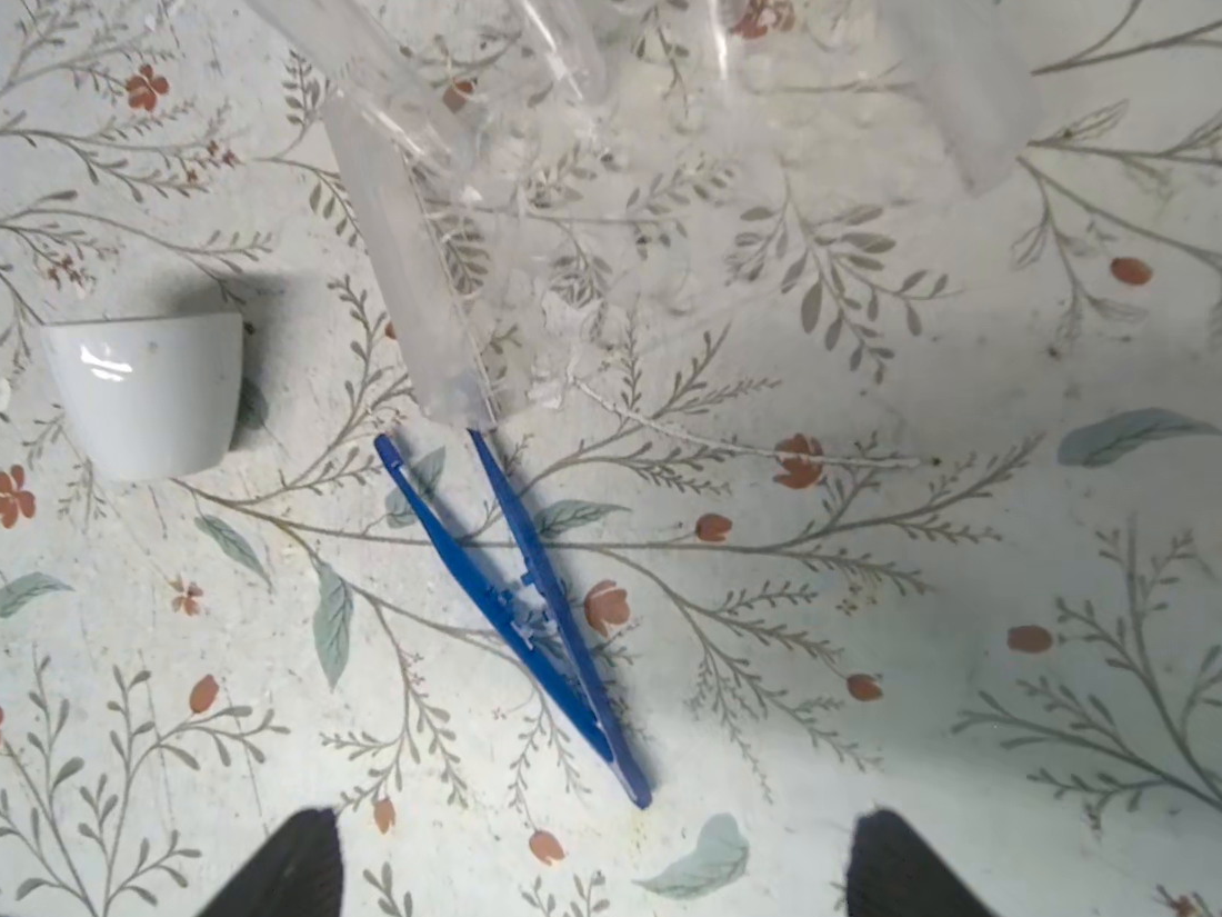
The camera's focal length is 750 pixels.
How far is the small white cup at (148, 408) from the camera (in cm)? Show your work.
Real size ~ 3.7 cm
Edges: (142, 319), (154, 479)
Size in the image = sqrt((154 - 142)**2 + (479 - 319)**2) = 160 px
Distance = focal length * real size / size in the image = 750 * 3.7 / 160 = 17.3 cm
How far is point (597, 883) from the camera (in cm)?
18.1
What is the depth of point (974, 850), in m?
0.163
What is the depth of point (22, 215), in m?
0.234
